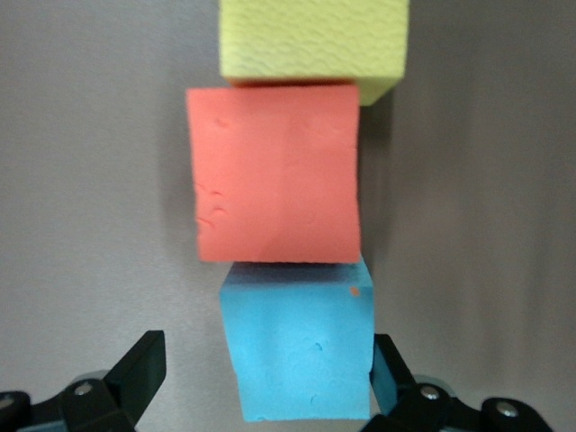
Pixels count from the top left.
How far apart, point to point, are the yellow block at (274,40) and the orange block at (274,152)?
The distance is about 35 mm.
In the real world, how wide is the orange block at (274,152)?
Just about 57 mm.
Which object, the yellow block at (274,40) or the light blue block at (299,319), has more distance to the camera?
It would be the light blue block.
